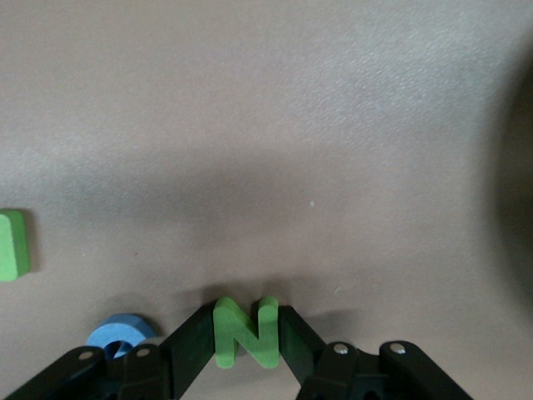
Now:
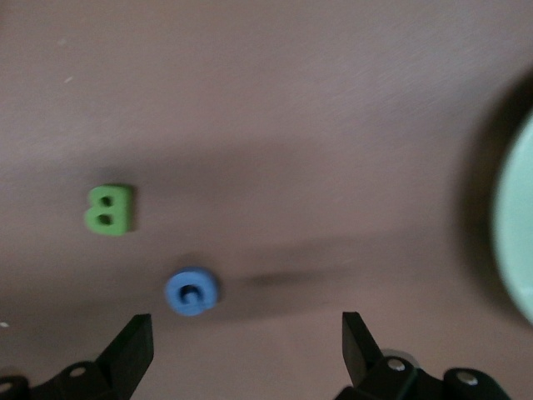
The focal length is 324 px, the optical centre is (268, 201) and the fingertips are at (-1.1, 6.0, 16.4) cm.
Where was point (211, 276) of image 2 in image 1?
[147, 325]
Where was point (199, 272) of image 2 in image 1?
[129, 321]
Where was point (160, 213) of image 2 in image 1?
[70, 244]
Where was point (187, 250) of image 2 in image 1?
[113, 292]
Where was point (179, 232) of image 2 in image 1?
[97, 269]
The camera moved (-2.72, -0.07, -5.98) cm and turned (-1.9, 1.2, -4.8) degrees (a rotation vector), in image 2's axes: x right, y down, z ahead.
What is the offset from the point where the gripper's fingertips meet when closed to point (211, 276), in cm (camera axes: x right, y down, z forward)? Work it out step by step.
In image 1: (147, 325)
Lens distortion: small
Without the rotation = (147, 325) rotated by (1.9, -1.2, 4.8) degrees = (131, 303)
Disparity in x = 131 - 211 = -80 px
Pixels from centre = 131 - 268 = -137 px
Depth = (focal length * move right - pixels from centre * move ahead) / disparity = (324 * (-2.72) - (-137) * (-5.98)) / (-80) = (-881.28 - 819.26) / (-80) = -1700.54 / (-80) = 21.3 cm
Right of the camera = (x - centre x) * depth / focal length = (211 - 268) * 21.3 / 324 = -3.7 cm
Down from the camera = (y - centre y) * depth / focal length = (276 - 201) * 21.3 / 324 = 4.9 cm
From the fingertips = (right, down, depth) - fingertips = (-3.7, 4.9, 21.3) - (-1.1, 6.0, 16.4) = (-2.6, -1.1, 4.9) cm
Between the fingers? no
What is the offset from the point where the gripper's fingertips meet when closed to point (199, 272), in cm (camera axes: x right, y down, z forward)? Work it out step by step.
In image 1: (129, 321)
Lens distortion: small
Without the rotation = (129, 321) rotated by (1.9, -1.2, 4.8) degrees = (113, 298)
Disparity in x = 113 - 199 = -86 px
Pixels from centre = 113 - 268 = -155 px
Depth = (focal length * move right - pixels from centre * move ahead) / disparity = (324 * (-2.72) - (-155) * (-5.98)) / (-86) = (-881.28 - 926.9) / (-86) = -1808.18 / (-86) = 21.0 cm
Right of the camera = (x - centre x) * depth / focal length = (199 - 268) * 21.0 / 324 = -4.5 cm
Down from the camera = (y - centre y) * depth / focal length = (272 - 201) * 21.0 / 324 = 4.6 cm
From the fingertips = (right, down, depth) - fingertips = (-4.5, 4.6, 21.0) - (-1.1, 6.0, 16.4) = (-3.4, -1.4, 4.6) cm
Between the fingers? no
